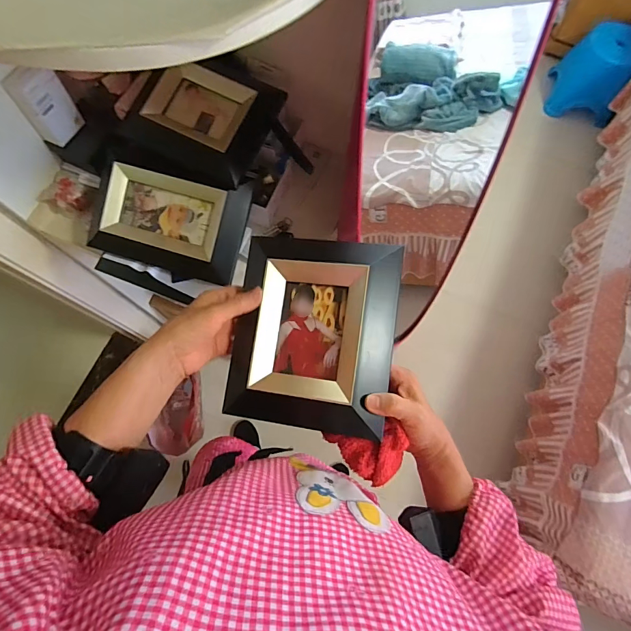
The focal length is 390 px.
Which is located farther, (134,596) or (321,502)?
(321,502)

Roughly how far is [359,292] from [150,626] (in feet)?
0.993

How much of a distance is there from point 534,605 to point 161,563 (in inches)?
12.75

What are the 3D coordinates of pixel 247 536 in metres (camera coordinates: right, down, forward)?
(-0.043, 0.140, 0.249)

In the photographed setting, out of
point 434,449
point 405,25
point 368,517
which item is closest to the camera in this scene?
point 368,517

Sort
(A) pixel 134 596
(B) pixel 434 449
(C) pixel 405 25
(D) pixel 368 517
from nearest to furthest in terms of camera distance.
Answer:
(A) pixel 134 596 < (D) pixel 368 517 < (B) pixel 434 449 < (C) pixel 405 25

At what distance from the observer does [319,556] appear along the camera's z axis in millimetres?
250

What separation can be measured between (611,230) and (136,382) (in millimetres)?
1496

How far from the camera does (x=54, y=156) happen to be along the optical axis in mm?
674

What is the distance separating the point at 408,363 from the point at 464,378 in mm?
312

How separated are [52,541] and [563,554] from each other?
1.065m

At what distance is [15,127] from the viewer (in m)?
0.583

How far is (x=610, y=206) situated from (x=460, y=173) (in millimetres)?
558

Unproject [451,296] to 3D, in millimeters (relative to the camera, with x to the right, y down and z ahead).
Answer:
(697, -96, 2009)

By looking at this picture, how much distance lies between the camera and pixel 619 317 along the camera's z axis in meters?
1.100

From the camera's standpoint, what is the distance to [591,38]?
163.7 cm

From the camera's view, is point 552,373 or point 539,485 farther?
point 552,373

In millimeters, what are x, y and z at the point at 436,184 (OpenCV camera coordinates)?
(394, -427, 1284)

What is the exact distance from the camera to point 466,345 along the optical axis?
1.949 metres

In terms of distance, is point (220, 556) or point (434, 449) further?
point (434, 449)

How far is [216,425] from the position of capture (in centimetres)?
141.2

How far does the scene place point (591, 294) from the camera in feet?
4.087

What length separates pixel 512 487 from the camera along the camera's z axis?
1.167 meters
